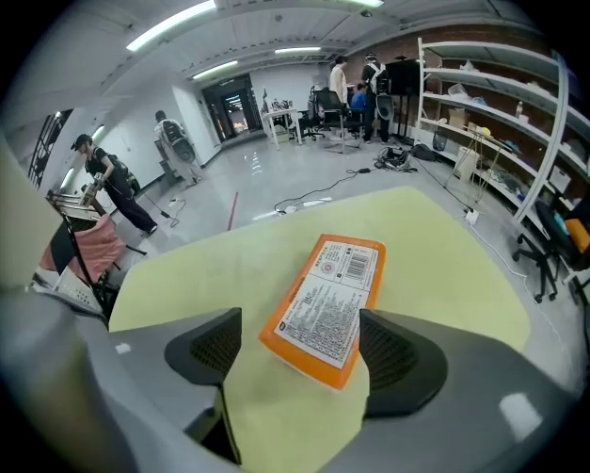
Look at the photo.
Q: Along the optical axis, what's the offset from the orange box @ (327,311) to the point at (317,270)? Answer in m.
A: Something like 0.035 m.
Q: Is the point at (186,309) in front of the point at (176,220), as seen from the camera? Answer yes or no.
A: Yes
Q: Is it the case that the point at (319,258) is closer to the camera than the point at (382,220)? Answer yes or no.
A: Yes
